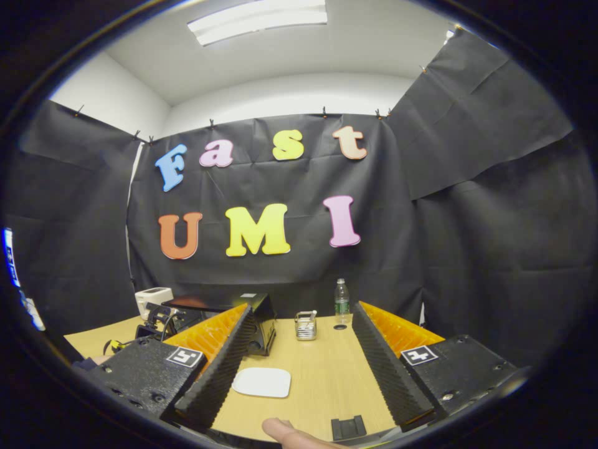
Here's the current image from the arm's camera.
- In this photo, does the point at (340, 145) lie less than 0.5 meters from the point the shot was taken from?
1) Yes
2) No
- 2)
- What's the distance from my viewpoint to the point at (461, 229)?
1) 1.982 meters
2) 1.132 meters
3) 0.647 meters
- 3)
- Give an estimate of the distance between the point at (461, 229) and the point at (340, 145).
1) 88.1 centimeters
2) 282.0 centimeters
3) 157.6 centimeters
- 1)
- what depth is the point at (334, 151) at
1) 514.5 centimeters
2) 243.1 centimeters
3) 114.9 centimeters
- 3)
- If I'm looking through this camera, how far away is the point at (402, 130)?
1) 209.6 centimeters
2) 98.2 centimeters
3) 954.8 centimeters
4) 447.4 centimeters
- 2)
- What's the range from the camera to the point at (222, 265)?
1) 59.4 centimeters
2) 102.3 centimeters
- 2)
